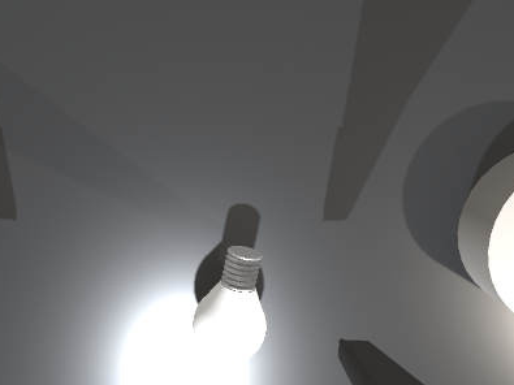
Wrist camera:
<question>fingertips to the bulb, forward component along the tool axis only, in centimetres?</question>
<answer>Approximately 1.8cm</answer>
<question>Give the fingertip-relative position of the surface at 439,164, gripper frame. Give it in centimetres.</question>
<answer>Right 9.3cm; up 4.7cm; forward 3.9cm</answer>
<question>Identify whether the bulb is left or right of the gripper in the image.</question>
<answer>Right</answer>
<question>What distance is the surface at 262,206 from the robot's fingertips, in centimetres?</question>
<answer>Approximately 6.0cm</answer>
